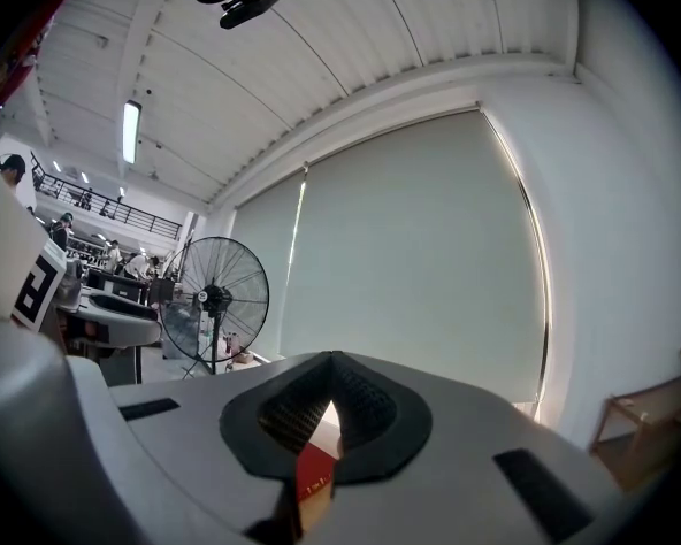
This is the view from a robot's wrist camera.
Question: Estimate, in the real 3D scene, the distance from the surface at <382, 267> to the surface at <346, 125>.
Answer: 129.6 centimeters.

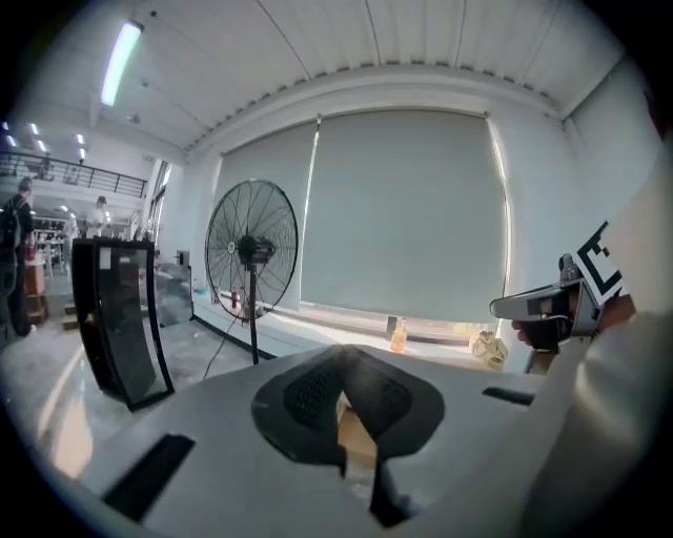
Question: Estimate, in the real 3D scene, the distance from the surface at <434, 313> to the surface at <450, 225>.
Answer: 68.9 centimeters.

